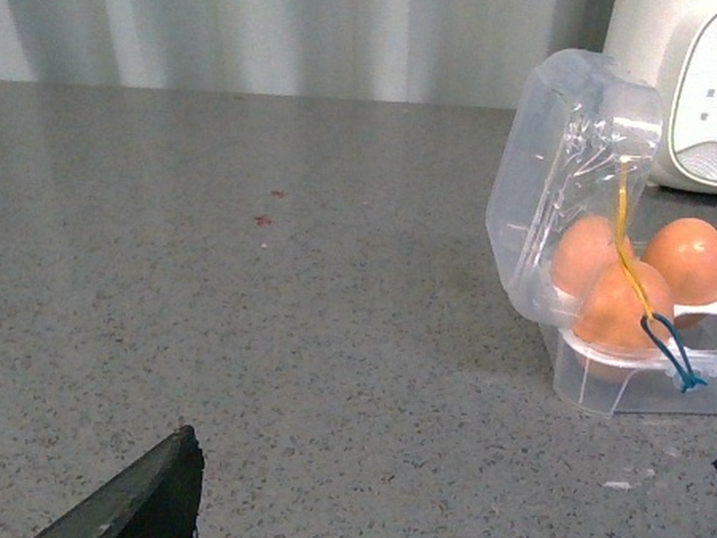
Input: For the point at column 15, row 392 and the point at column 290, row 53, whose distance to the camera is larger?
Output: the point at column 290, row 53
Input: What's the distance to the point at column 536, row 174 from the camera position? A rough figure will do.
Output: 24 centimetres
Input: Using depth, how far is the point at column 15, row 392 from the point at column 536, row 174? A rough figure will do.
Output: 24 centimetres
Input: Is the point at column 150, row 279 less than 80 centimetres out from the lens? True or false?
Output: true
Input: What's the camera's distance to the point at column 477, row 444? A rough figure will do.
Output: 25 centimetres
